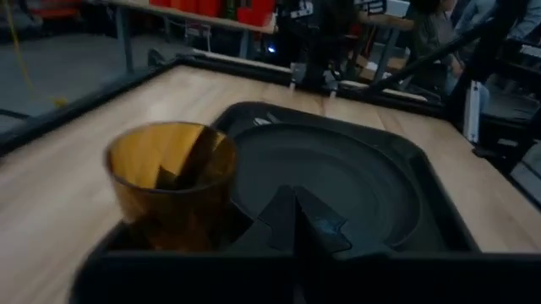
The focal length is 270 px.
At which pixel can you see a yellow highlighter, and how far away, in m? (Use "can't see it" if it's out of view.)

can't see it

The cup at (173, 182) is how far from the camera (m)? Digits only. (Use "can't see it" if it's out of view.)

0.225

